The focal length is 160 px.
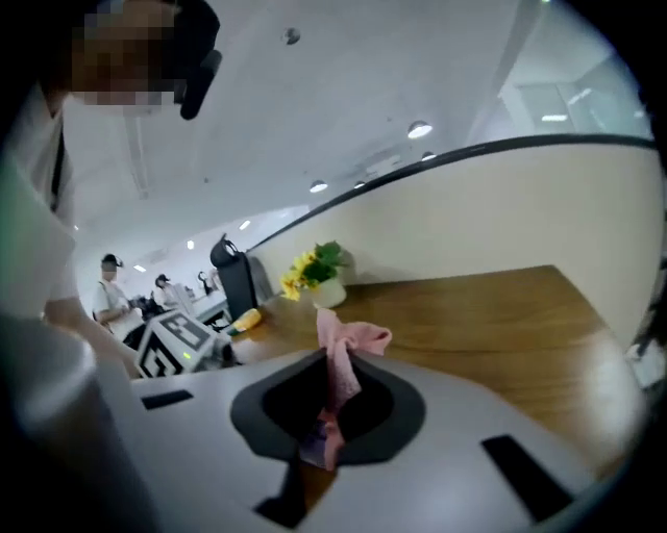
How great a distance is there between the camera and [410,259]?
387mm

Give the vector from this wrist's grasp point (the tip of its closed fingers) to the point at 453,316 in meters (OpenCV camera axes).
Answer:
(0.213, 0.031, 0.124)

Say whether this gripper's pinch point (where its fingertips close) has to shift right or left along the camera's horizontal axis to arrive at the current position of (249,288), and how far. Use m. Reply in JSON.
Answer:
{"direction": "left", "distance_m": 0.459}

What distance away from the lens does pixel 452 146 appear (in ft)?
11.934

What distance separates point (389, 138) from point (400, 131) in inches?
16.84

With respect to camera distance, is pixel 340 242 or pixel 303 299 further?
pixel 303 299

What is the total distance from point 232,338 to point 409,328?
0.550 meters

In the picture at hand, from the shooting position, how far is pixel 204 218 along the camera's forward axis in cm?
307.1

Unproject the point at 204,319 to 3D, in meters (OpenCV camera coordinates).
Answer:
(-1.055, 0.404, 1.024)

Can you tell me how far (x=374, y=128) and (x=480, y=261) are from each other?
16.300ft

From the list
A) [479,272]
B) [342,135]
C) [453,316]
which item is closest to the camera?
[453,316]

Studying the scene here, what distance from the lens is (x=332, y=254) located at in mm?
437

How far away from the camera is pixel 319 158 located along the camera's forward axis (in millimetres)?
4266

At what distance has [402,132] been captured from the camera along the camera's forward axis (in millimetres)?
3668

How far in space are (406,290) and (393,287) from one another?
4.4 centimetres

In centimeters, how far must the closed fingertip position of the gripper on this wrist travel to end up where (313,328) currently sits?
28.9

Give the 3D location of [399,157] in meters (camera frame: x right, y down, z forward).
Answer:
(2.268, -3.961, 4.676)

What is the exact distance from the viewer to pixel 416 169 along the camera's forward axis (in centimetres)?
29.7

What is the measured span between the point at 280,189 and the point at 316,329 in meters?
5.083

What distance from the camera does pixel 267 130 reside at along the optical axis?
253.8cm

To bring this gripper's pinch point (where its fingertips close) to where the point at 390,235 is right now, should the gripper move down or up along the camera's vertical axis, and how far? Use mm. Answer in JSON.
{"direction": "up", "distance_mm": 140}

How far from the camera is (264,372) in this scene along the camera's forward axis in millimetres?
62

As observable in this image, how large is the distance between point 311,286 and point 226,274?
83.7cm

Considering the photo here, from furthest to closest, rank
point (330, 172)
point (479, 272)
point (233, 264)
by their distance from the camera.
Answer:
1. point (330, 172)
2. point (233, 264)
3. point (479, 272)

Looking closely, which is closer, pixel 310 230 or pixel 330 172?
pixel 310 230

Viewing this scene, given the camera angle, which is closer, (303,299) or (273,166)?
(303,299)

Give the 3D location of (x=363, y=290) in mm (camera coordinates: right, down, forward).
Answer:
(82, 65, 461)
